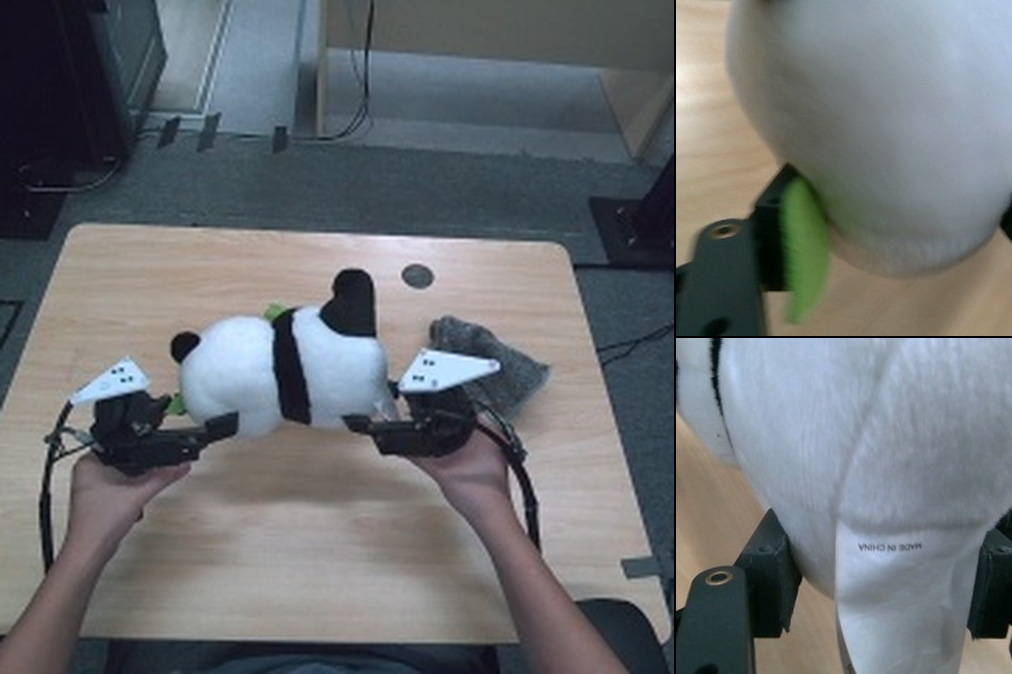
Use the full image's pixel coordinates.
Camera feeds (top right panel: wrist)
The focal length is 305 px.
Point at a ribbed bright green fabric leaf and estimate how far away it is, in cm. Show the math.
Position in the image: (802, 245)
Endpoints: (800, 177), (810, 308)
Span in the image = √((810 - 800)² + (308 - 177)²) = 131 px
Actual span ≈ 3.4 cm
Depth = focal length × actual span / span in the image = 305 × 3.4 / 131 = 7.9 cm
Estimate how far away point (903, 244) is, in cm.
8.3
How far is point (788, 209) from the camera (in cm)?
7.6
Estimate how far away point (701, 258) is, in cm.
6.2
